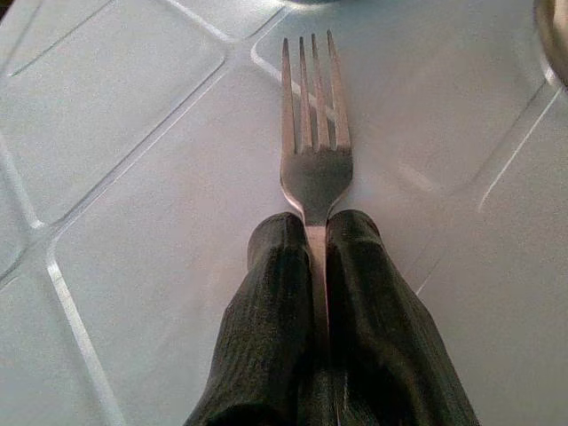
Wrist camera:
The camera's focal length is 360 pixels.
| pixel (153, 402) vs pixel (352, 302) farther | pixel (153, 402) |
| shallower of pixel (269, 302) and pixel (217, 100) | pixel (269, 302) |
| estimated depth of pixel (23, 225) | 0.125 m |
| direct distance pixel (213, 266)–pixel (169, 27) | 0.119 m |
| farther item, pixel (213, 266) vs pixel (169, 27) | pixel (169, 27) |
